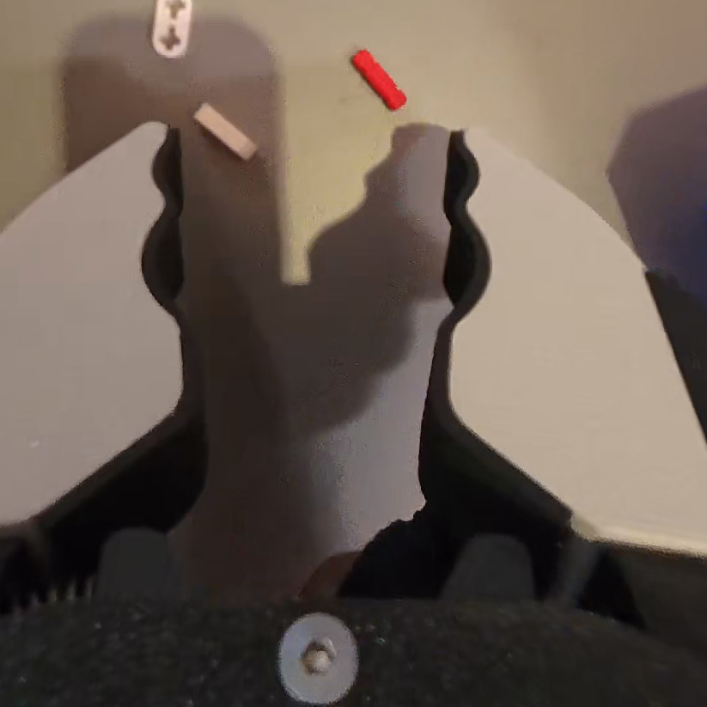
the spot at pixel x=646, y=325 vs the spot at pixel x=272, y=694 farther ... the spot at pixel x=646, y=325
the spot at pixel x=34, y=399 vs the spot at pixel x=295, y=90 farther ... the spot at pixel x=295, y=90
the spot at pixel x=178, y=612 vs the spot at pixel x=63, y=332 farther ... the spot at pixel x=63, y=332
